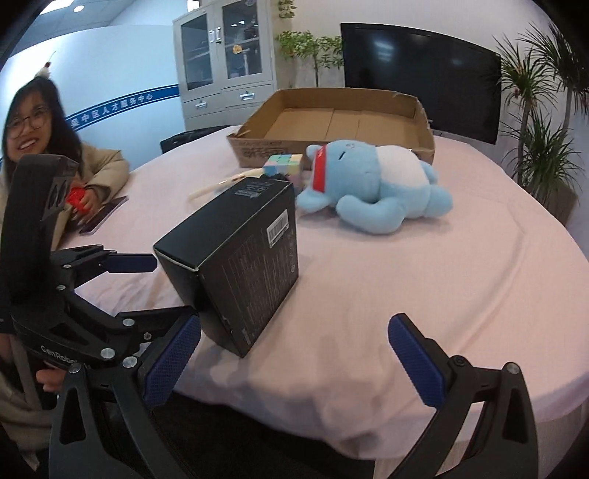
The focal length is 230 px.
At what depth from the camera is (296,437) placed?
10.8 cm

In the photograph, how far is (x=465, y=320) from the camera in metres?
0.159

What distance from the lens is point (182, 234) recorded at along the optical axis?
11.9 cm

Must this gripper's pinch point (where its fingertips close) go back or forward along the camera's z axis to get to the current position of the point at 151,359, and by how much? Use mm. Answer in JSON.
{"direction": "back", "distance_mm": 63}

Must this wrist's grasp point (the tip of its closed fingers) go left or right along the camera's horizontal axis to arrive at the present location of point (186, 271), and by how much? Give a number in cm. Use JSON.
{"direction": "left", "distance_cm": 5.4}

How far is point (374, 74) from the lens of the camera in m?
1.002

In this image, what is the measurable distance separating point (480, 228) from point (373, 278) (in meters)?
0.224

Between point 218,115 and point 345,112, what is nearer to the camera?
point 345,112

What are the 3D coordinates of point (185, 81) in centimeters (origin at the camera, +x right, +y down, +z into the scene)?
(-80.2, -121.0, 122.1)

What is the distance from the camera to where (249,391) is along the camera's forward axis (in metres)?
0.136

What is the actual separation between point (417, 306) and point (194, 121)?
181.5 centimetres

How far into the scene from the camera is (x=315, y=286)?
0.695ft

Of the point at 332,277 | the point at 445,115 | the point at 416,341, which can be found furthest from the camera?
the point at 445,115

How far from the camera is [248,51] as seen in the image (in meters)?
1.008

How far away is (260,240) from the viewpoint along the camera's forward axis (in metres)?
0.141

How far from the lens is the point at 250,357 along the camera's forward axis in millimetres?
158

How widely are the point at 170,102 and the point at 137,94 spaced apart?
315mm

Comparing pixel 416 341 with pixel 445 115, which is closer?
pixel 416 341

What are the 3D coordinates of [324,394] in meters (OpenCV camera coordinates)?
(0.022, 0.105, 0.132)

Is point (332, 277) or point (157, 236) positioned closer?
point (332, 277)

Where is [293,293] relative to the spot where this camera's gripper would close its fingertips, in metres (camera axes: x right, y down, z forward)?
(-0.001, 0.009, 0.078)

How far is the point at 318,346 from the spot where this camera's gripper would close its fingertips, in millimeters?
58

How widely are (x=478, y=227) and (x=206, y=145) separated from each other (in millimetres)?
858

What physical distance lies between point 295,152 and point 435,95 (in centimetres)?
124.4

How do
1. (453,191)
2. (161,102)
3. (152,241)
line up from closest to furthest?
1. (152,241)
2. (453,191)
3. (161,102)

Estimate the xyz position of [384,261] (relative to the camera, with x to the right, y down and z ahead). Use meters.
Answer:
(0.098, 0.018, 0.230)

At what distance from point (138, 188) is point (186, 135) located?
1.013 meters
